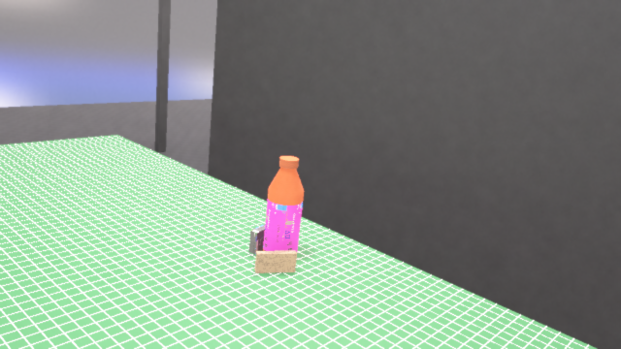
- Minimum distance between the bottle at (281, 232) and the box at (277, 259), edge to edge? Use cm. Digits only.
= 1.8
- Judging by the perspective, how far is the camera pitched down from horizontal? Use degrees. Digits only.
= 16
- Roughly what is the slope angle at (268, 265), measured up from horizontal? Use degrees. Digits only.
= 90
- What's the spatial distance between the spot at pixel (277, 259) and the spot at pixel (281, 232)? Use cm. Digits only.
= 4.6
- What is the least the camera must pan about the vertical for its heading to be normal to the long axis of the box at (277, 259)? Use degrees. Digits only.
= 15
